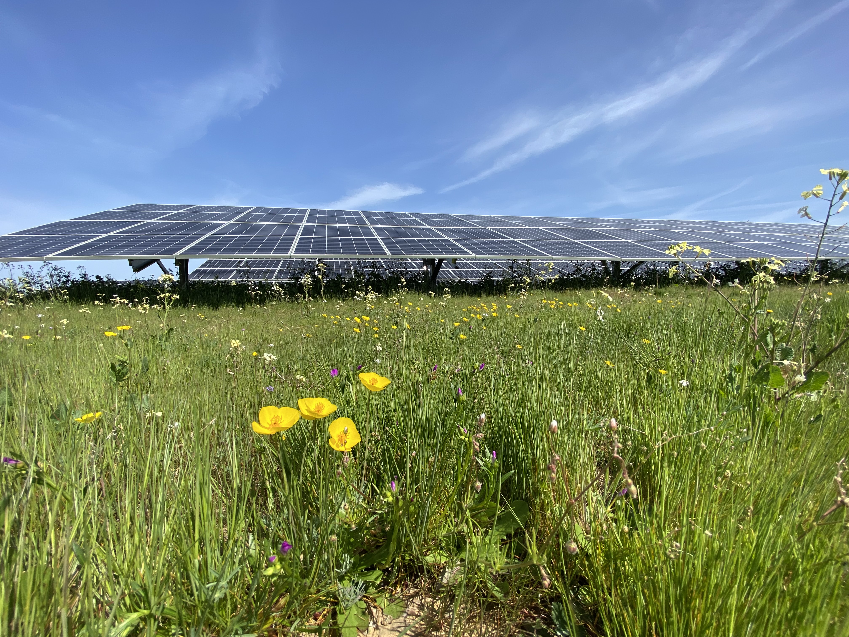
The distance from the camera to the yellow flower @ (275, 419) comes out to 0.350 meters.
From the lens, the spot at pixel (531, 529) is about 0.373 meters away.
Straight-line distance, the spot at pixel (752, 380) to the yellow flower @ (275, 419): 0.424 meters.
The straight-line distance between the spot at pixel (531, 529) and the spot at pixel (691, 494) is 0.134 meters.
By my estimate, the spot at pixel (691, 494) is 0.365 meters from the camera.
The estimated depth of the spot at pixel (490, 514) from the camera is 0.376 meters.
Measured from the camera, the spot at pixel (752, 380) is 0.410 meters away.
